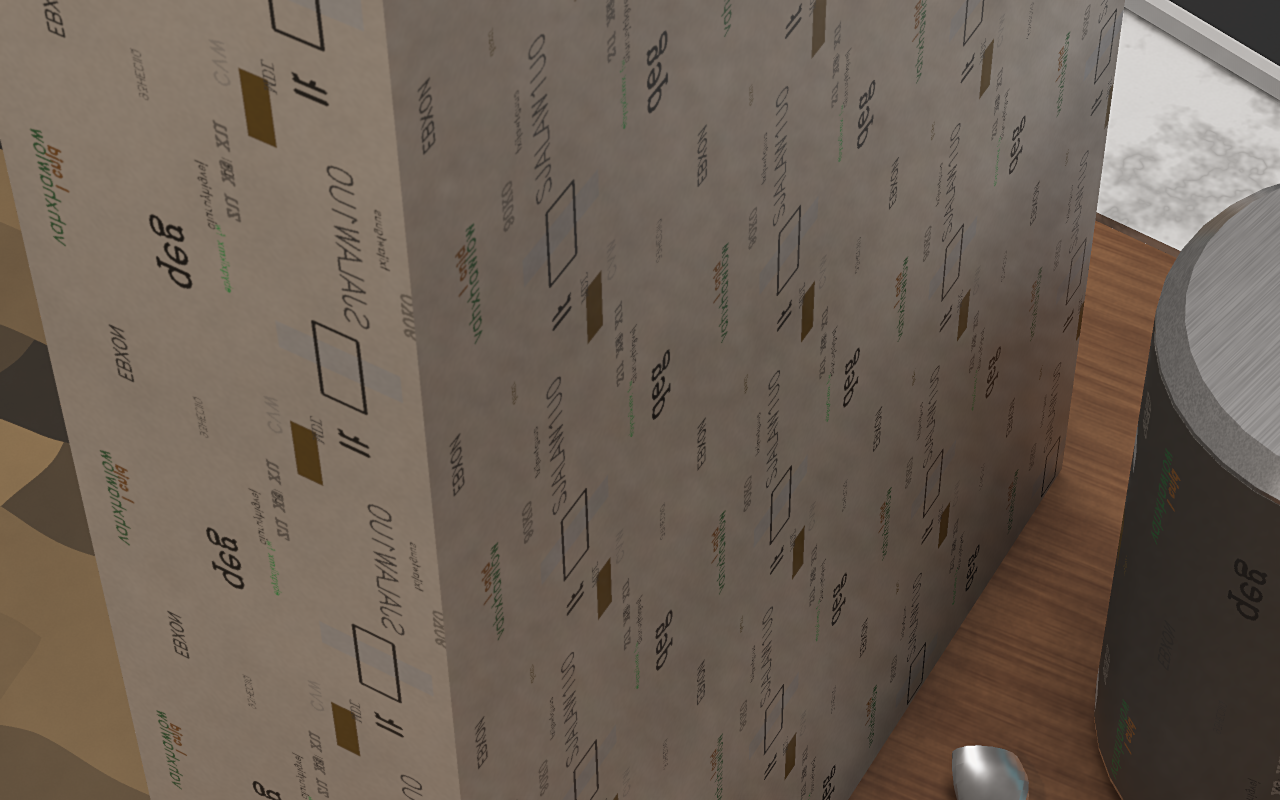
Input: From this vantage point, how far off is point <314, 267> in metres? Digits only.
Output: 0.342
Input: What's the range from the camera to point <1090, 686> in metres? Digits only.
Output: 0.597
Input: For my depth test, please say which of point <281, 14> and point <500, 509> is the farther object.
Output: point <500, 509>
